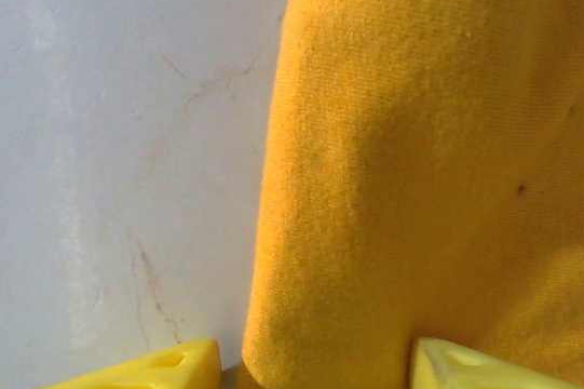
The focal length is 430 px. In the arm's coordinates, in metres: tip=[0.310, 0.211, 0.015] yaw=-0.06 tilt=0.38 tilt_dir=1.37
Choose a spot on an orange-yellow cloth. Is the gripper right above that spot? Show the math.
Orange-yellow cloth: at (460, 175)
Going straight down, the gripper lands at: (314, 360)
Gap right in the image ≈ 0.028 m
Gap up in the image ≈ 0.042 m
Image right, in the arm's axes = (cos(yaw), sin(yaw)) = (cos(-0.06), sin(-0.06)) = (0.998, -0.060)
Image up, in the arm's axes = (-sin(yaw), cos(yaw)) = (0.060, 0.998)
Move = gap right × image right + gap up × image up = 0.028 × (0.998, -0.060) + 0.042 × (0.060, 0.998) = (0.030, 0.040) m
New position = tip + move = (0.310, 0.211) + (0.030, 0.040) = (0.340, 0.251) m
Distance to move = √(0.030² + 0.040²) = 0.050 m
Lined up (within 0.02 m)? 0.050 ≥ 0.02, so no
